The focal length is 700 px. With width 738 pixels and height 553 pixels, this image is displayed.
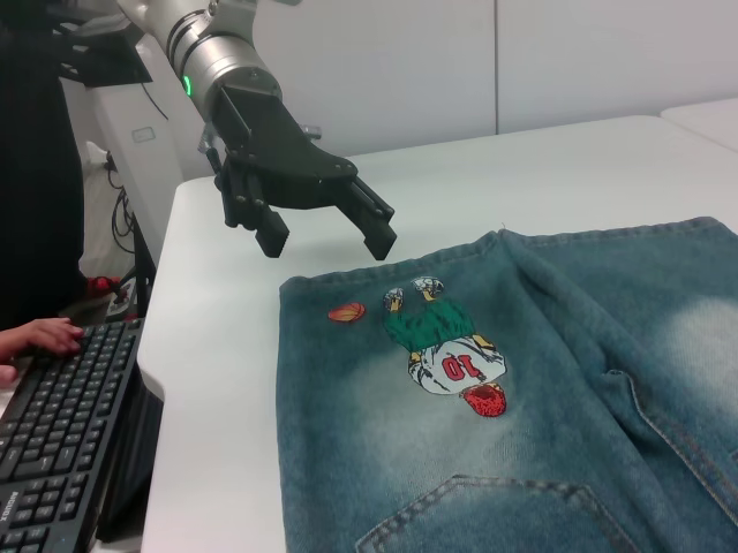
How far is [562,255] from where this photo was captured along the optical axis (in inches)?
21.97

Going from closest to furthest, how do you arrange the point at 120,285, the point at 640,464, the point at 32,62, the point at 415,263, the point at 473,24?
the point at 640,464 < the point at 415,263 < the point at 473,24 < the point at 32,62 < the point at 120,285

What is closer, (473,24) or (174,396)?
(174,396)

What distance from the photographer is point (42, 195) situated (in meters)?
1.822

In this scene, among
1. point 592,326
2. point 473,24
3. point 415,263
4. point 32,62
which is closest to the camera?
point 592,326

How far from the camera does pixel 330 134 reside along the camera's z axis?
833 mm

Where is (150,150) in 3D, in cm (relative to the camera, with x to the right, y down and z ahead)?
(-59.4, -33.8, 184.7)

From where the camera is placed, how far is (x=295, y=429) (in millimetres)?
408

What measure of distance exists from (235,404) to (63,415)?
0.488 meters

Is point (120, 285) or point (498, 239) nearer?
point (498, 239)

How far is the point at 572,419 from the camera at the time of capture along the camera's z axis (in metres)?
0.389

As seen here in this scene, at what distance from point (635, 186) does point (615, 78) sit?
0.775 ft

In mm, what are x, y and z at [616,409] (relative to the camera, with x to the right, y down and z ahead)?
(131, 72, 385)

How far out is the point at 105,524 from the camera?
0.687m

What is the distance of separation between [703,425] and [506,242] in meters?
0.249

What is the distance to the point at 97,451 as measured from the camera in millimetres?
780

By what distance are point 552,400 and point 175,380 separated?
251 millimetres

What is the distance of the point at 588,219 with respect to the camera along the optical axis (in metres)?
0.614

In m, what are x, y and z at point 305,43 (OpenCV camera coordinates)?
(-0.079, -0.259, 0.772)

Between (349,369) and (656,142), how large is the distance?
0.490m

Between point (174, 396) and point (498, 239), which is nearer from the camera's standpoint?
point (174, 396)

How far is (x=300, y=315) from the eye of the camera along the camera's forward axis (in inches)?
20.80

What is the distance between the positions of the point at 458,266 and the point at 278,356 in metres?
0.171
